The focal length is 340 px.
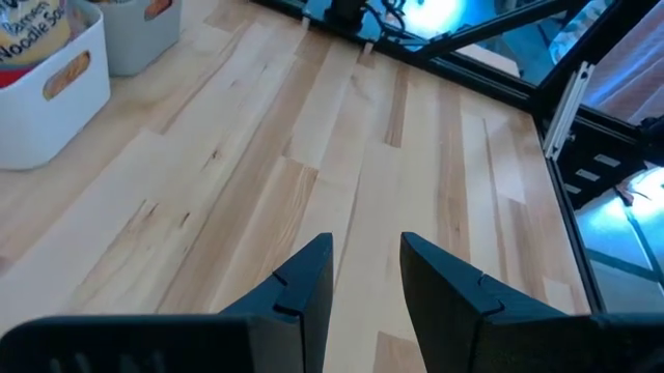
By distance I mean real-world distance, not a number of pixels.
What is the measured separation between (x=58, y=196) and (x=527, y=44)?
3780mm

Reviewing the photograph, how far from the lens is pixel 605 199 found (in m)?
2.160

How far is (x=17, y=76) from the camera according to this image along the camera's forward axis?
0.223m

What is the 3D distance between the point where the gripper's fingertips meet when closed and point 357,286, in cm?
19.3

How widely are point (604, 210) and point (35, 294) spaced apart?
265.4 centimetres

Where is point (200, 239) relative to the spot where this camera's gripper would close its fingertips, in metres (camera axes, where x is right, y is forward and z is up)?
(-0.120, 0.165, -0.022)

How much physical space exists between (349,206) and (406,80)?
27.9 cm

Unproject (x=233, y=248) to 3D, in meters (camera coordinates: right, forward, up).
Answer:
(-0.084, 0.279, -0.049)

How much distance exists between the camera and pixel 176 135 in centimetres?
33.1

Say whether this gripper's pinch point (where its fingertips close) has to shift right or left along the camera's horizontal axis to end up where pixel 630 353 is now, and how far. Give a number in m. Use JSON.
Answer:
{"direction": "right", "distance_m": 0.022}

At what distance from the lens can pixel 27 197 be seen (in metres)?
0.253

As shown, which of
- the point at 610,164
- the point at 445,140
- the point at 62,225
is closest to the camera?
the point at 62,225

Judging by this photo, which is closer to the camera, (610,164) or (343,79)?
(343,79)

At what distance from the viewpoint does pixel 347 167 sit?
0.374 meters

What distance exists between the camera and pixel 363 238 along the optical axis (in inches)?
12.72

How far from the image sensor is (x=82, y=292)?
0.226 meters

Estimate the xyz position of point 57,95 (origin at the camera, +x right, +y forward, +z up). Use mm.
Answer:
(-217, 259, 73)

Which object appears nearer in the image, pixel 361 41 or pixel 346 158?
pixel 346 158

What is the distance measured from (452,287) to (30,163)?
1.080 feet

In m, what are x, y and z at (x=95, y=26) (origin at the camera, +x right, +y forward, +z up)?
(-0.197, 0.275, 0.135)

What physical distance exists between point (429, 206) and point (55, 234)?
13.27 inches

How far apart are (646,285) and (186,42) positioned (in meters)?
2.393

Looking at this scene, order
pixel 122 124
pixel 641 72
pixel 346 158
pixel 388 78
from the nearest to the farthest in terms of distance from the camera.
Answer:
pixel 122 124, pixel 346 158, pixel 388 78, pixel 641 72

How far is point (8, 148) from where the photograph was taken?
0.242m

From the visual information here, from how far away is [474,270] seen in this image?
77 millimetres

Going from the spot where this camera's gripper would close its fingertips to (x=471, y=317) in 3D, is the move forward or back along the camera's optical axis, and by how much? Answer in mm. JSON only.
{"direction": "back", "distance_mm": 48}

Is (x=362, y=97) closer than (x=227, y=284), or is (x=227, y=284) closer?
(x=227, y=284)
